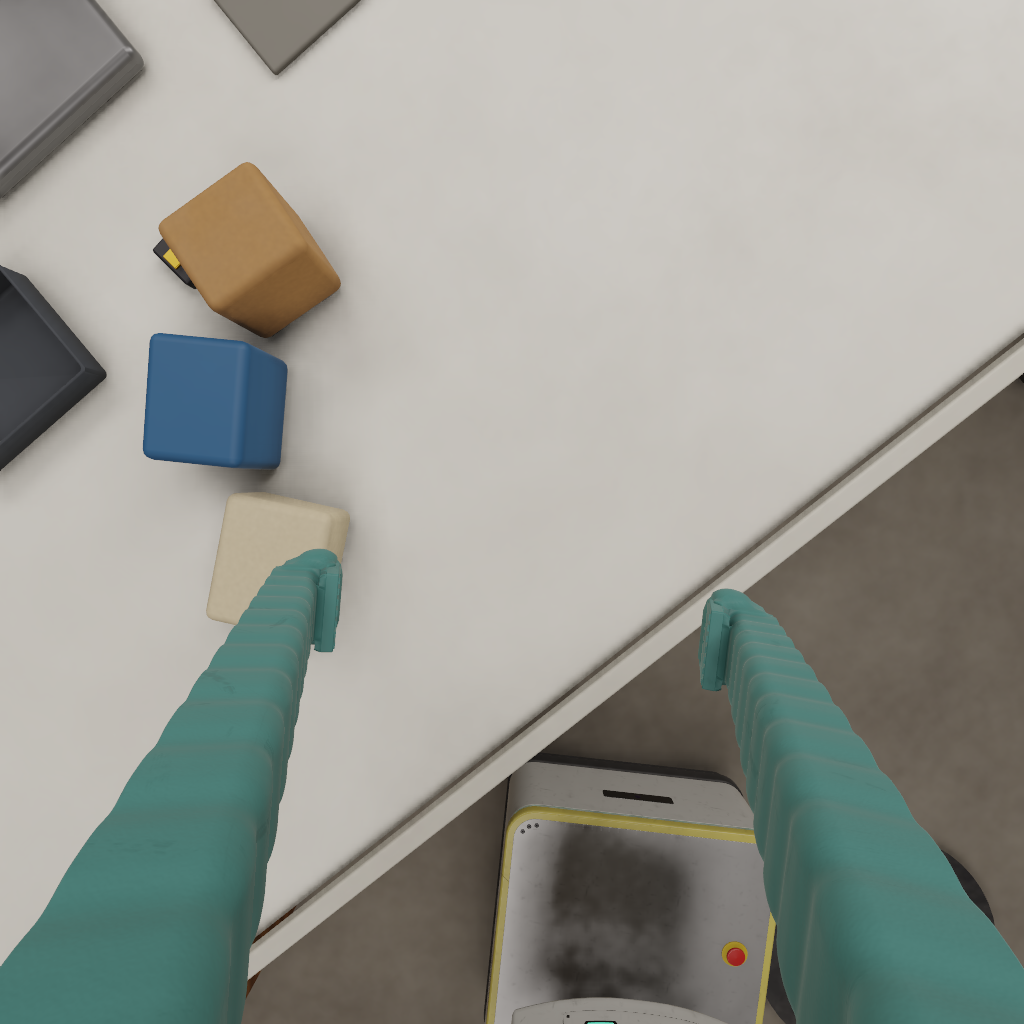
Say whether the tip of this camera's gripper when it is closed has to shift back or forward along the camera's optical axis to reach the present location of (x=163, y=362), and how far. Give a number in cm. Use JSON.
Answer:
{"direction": "forward", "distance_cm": 12.6}

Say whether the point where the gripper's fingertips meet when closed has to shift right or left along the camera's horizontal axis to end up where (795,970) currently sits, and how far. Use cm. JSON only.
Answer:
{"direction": "right", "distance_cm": 4.2}

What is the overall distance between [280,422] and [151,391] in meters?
0.099

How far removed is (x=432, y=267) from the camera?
0.494 m

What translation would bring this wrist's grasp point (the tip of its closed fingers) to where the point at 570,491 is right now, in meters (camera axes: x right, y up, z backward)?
(0.049, 0.073, -0.204)

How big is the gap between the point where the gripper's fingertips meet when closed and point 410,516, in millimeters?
236

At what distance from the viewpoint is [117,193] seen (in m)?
0.498

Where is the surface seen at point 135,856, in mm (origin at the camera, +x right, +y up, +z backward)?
(-49, -45, -72)

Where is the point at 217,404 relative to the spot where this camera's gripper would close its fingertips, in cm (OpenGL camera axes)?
(-23.3, 13.7, -12.7)

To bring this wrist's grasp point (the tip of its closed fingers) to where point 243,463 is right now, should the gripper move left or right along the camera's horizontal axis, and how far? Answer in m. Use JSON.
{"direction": "left", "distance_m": 0.219}

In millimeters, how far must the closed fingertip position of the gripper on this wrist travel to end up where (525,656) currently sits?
228

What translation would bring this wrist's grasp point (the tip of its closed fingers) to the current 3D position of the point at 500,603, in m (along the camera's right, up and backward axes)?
(-0.015, -0.031, -0.211)

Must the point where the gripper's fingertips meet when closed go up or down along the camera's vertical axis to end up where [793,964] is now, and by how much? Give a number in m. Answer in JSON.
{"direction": "down", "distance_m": 0.022}

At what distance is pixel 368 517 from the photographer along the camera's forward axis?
508mm

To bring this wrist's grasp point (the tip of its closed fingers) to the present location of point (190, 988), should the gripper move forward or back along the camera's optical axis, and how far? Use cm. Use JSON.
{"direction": "back", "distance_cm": 24.2}

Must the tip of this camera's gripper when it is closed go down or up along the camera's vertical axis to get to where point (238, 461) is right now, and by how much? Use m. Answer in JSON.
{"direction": "up", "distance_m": 0.094}

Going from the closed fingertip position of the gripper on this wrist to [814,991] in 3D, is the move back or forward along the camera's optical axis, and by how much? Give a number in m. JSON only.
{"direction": "back", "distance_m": 0.221}

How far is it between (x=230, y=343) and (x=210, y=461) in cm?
9.3

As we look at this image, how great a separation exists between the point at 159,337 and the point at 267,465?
0.124m

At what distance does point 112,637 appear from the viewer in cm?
52.0
